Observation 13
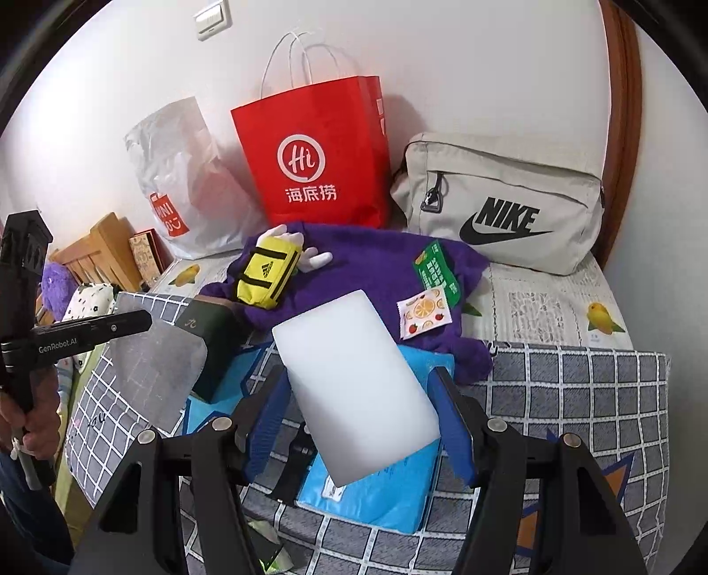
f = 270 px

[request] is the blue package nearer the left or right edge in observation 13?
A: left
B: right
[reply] A
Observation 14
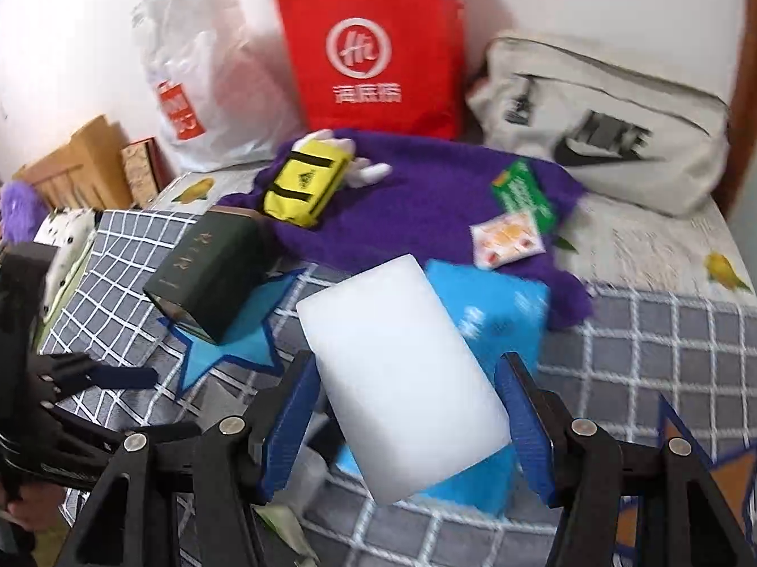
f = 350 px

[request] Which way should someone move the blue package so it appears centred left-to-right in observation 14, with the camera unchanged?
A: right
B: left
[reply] B
